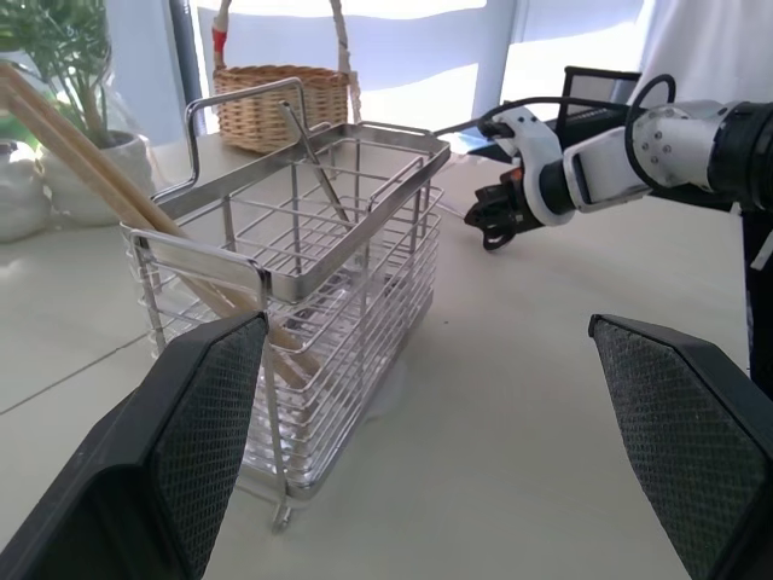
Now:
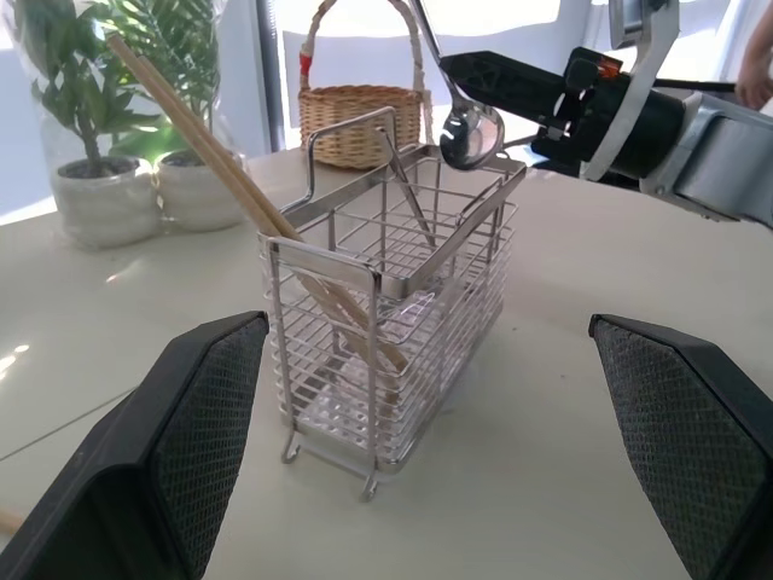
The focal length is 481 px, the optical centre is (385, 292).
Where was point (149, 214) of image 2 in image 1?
[33, 207]
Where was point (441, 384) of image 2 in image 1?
[363, 389]
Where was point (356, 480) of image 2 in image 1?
[267, 506]
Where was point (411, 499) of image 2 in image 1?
[331, 524]
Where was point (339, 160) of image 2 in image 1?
[261, 145]
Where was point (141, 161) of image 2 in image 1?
[20, 145]
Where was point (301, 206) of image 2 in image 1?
[183, 191]
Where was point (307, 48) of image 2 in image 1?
[220, 23]
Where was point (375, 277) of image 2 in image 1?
[261, 275]
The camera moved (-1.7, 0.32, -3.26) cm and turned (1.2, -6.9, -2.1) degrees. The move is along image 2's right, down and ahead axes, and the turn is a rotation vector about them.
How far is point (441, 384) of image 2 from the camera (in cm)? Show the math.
Same point in image 1: (363, 389)
Lens distortion: small
Corrected for the turn = (363, 389) rotated by (-1.2, 6.9, 2.1) degrees = (417, 400)
Parallax in x = 417 - 441 = -24 px
Pixels from centre = 417 - 385 = 32 px
Depth = (focal length * move right - pixels from centre * move ahead) / parallax = (481 * (-1.7) - 32 * (-3.26)) / (-24) = (-817.7 - (-104.32)) / (-24) = -713.38 / (-24) = 29.7 cm
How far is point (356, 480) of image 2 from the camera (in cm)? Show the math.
Same point in image 1: (267, 506)
Lens distortion: small
Corrected for the turn = (267, 506) rotated by (-1.2, 6.9, 2.1) degrees = (318, 510)
Parallax in x = 318 - 356 = -38 px
Pixels from centre = 318 - 385 = -67 px
Depth = (focal length * move right - pixels from centre * move ahead) / parallax = (481 * (-1.7) - (-67) * (-3.26)) / (-38) = (-817.7 - 218.42) / (-38) = -1036.12 / (-38) = 27.3 cm
